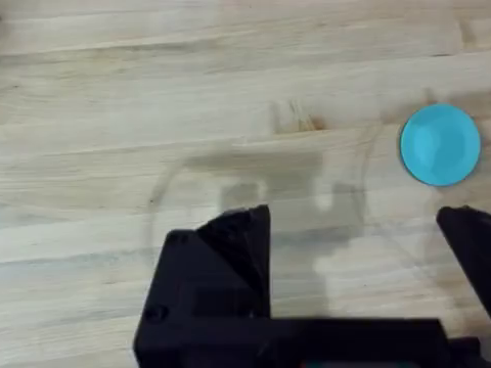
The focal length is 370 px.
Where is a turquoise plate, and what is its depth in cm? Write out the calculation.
Location: (440, 145)
Opposite edges: (440, 103), (440, 186)
Size in pixels = 186 - 103 = 83 px
Actual size ≈ 11.7 cm
Depth = focal length * actual size / size in pixels = 370 * 11.7 / 83 = 52.2 cm
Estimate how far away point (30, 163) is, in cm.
50.2
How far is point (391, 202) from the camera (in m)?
0.531
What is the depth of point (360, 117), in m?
0.527
